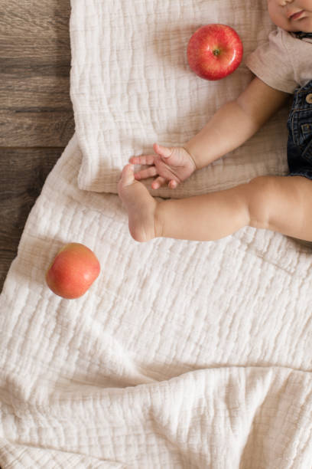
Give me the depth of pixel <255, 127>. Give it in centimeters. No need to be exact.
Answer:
83
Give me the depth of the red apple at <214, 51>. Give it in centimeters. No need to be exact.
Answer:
80
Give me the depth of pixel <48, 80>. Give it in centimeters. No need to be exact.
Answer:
88
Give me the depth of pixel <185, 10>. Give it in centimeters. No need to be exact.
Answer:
84
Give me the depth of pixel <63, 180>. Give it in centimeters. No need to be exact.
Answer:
85
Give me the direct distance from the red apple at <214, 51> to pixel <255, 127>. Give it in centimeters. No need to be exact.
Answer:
11
